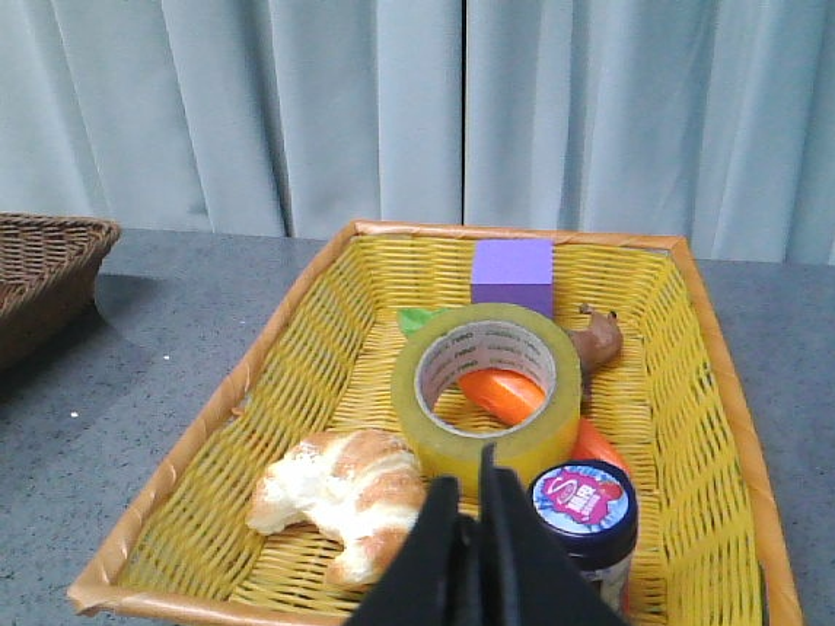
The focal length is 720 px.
1. Tell me how much farther the gripper must advance to line up with the croissant. (Unit: millimetres)
214 millimeters
2. Does the croissant lie left or right of the jaws?
left
3. Is the fingertip distance to the yellow basket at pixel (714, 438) shorter than 560 millimeters?
yes
4. Is the printed lid within a radius of 500 millimeters around the gripper fingertips?
yes
5. The purple cube vs. the tape — which is nearer the gripper?
the tape
